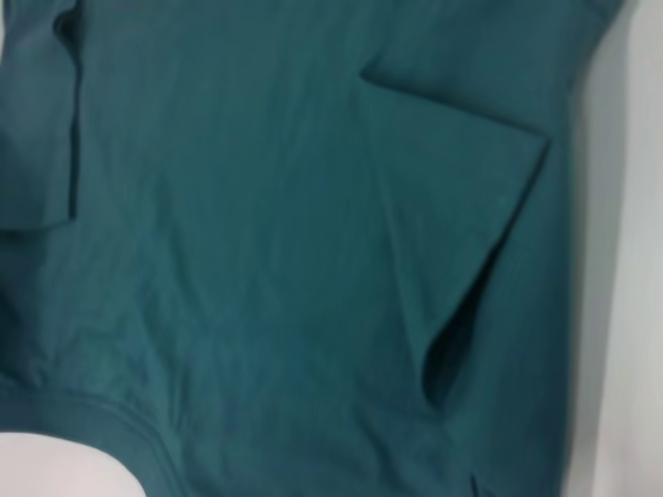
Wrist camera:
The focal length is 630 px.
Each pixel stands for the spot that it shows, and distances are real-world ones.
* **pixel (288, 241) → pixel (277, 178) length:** 3.6 cm
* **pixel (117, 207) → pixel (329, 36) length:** 17.7 cm
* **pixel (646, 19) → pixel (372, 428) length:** 19.0 cm
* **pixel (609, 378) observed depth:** 22.3 cm
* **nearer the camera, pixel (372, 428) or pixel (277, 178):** pixel (372, 428)
